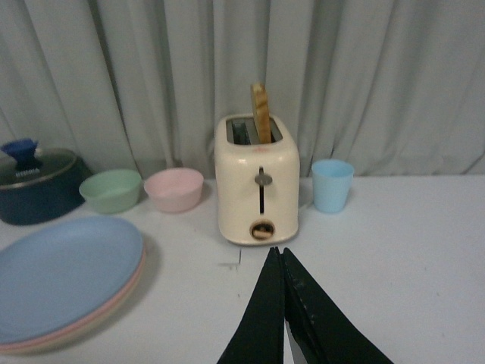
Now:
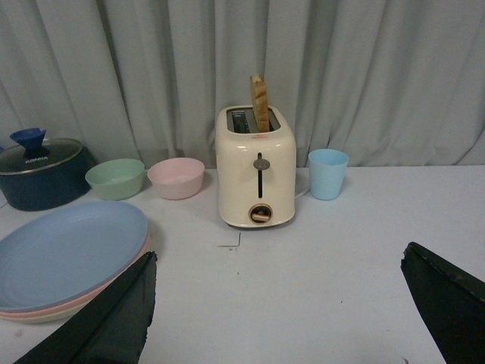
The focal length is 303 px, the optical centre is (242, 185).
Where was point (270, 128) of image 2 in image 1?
[272, 139]
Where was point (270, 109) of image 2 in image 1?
[272, 119]
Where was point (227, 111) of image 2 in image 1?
[227, 121]
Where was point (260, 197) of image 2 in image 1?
[261, 213]
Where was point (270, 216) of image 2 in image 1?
[273, 232]
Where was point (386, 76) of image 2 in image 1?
[392, 83]
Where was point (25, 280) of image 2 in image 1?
[11, 304]
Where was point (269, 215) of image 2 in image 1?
[271, 231]
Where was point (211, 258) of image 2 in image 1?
[210, 279]
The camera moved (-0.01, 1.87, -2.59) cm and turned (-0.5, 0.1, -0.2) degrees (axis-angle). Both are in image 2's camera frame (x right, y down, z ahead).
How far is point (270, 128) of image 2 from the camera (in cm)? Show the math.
Same point in image 1: (272, 139)
Lens distortion: small
Without the rotation = (272, 139) rotated by (0.5, -0.1, 0.2) degrees = (272, 136)
Disparity in y = 136 - 128 = 8 px, too small to triangulate
Depth by eye ≈ 53.3 cm
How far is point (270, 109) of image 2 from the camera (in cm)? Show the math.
Same point in image 1: (272, 119)
Lens distortion: small
Without the rotation = (272, 119) rotated by (0.5, -0.1, 0.2) degrees = (272, 116)
Disparity in y = 116 - 109 = 7 px, too small to triangulate
Depth by eye ≈ 60.2 cm
